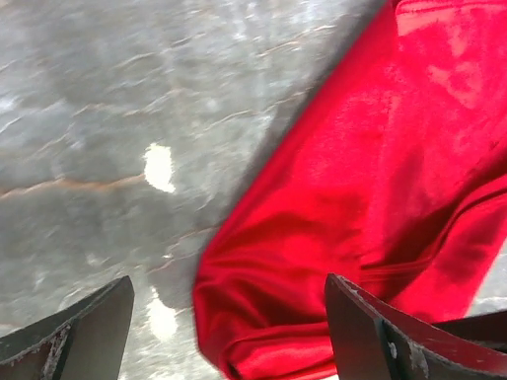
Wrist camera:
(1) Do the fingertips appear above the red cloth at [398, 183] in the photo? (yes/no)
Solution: No
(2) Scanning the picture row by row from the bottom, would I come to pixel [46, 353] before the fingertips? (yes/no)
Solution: Yes
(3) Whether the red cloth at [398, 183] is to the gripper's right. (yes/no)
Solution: Yes
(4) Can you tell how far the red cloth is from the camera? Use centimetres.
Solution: 22.8 cm
